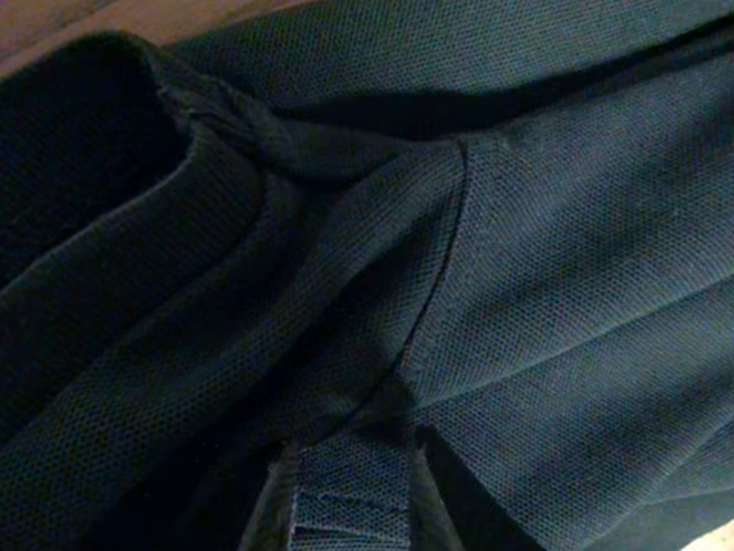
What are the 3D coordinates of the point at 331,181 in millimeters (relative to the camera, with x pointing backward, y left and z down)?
(-96, 7, -18)

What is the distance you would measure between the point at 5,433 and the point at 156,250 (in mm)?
36

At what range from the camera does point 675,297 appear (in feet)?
0.359

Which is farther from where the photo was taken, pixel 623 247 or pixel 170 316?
pixel 623 247

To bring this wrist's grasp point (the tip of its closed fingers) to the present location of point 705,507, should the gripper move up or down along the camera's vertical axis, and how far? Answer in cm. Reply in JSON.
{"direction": "down", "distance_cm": 3.0}

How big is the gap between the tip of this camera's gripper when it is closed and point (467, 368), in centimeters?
3.0

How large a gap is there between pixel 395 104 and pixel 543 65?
0.115 ft

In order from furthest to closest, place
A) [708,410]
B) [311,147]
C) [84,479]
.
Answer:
[708,410] > [311,147] > [84,479]

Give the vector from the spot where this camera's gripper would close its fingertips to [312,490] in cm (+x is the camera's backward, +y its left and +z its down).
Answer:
(0.4, 0.4, 0.6)

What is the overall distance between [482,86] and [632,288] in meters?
0.053

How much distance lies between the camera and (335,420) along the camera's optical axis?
9.2cm

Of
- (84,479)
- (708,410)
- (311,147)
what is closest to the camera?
(84,479)

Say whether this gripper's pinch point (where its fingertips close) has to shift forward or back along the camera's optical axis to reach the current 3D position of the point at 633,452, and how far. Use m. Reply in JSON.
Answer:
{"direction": "forward", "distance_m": 0.020}

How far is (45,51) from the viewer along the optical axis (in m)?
0.090

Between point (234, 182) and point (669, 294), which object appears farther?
point (669, 294)

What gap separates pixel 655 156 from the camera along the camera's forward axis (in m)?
0.111

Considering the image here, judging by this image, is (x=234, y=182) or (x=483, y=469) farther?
(x=483, y=469)

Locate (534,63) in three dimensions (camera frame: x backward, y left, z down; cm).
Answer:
(-11.0, -3.6, -4.6)

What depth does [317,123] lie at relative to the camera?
101 mm

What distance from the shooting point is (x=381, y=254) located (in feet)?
0.313

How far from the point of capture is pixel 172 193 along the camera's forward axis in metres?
0.080

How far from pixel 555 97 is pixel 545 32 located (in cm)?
1.4

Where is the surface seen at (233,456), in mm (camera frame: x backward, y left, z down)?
(-85, 23, 31)

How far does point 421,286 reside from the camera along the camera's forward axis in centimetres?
9.5

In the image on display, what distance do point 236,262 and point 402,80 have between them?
0.169ft

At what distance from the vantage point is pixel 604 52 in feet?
0.371

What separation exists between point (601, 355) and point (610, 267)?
0.071 feet
